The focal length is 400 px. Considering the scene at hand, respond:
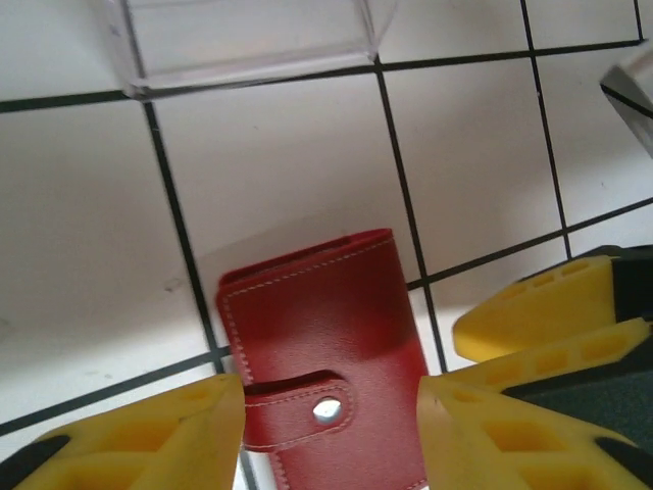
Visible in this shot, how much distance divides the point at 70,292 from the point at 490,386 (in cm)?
13.4

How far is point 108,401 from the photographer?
0.458ft

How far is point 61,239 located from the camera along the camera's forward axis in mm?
134

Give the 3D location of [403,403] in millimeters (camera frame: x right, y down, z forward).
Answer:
(32, 63, 162)

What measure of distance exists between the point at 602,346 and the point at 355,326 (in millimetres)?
80

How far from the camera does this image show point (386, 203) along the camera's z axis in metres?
0.182

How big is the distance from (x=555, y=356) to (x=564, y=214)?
0.157 meters

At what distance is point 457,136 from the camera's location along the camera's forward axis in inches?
7.80

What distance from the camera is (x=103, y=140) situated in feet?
0.457

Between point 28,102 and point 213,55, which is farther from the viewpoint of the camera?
point 213,55

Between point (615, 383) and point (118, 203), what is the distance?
0.150m

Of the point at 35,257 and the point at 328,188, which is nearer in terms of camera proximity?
the point at 35,257

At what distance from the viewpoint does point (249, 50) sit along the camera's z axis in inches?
6.23

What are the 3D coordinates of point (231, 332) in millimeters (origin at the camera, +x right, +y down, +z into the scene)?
(-33, 30, 141)

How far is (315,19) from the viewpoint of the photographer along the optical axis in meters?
0.168

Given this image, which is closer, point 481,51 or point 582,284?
point 582,284

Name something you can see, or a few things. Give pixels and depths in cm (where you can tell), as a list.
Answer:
- small clear plastic box [246,42]
- card holder [321,338]: 14.9 cm

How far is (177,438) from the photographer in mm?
63
